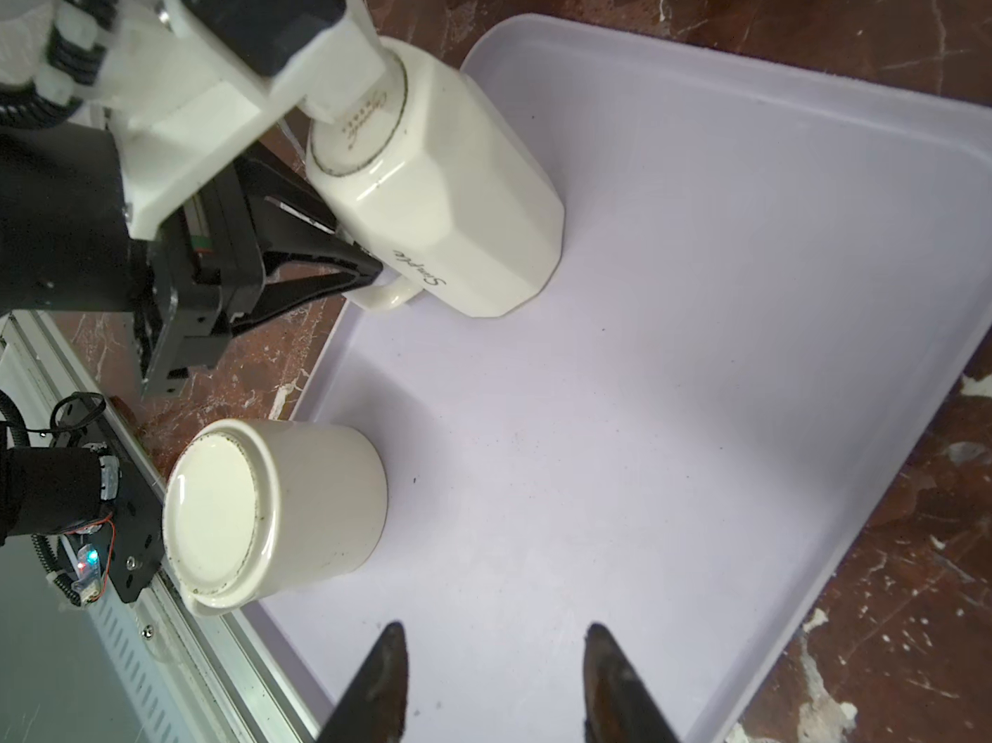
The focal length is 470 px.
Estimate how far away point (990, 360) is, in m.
0.170
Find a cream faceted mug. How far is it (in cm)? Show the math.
Location: (436, 190)
Opposite edges: (358, 243), (510, 128)
Apparent size = √((510 - 358)² + (243 - 128)²) = 191 px
Real size ≈ 7.7 cm
Distance from the camera = focal length × real size / apparent size = 470 × 7.7 / 191 = 18.9 cm
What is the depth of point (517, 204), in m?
0.209
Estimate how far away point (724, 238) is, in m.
0.214
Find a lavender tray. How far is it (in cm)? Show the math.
Location: (708, 312)
Opposite edges: (403, 306), (860, 528)
Apparent size = √((860 - 403)² + (528 - 306)²) = 508 px
Real size ≈ 23.8 cm
Distance from the camera = focal length × real size / apparent size = 470 × 23.8 / 508 = 22.0 cm
